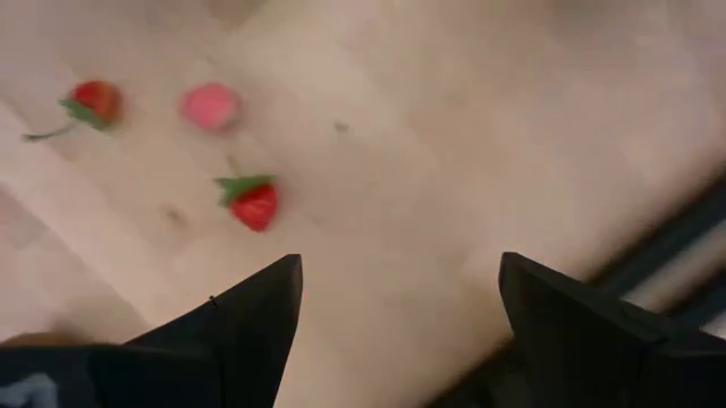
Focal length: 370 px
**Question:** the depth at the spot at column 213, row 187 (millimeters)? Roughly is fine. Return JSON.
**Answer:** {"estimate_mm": 249}

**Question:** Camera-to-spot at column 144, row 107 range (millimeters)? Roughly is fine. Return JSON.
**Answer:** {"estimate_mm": 239}

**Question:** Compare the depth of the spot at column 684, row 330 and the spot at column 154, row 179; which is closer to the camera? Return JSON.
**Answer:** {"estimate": "spot at column 684, row 330"}

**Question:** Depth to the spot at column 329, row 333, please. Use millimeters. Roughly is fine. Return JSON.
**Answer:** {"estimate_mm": 267}

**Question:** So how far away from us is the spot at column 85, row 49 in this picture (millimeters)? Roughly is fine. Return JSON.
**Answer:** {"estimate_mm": 233}

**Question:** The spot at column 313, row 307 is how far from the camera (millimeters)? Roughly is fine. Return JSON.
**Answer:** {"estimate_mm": 264}

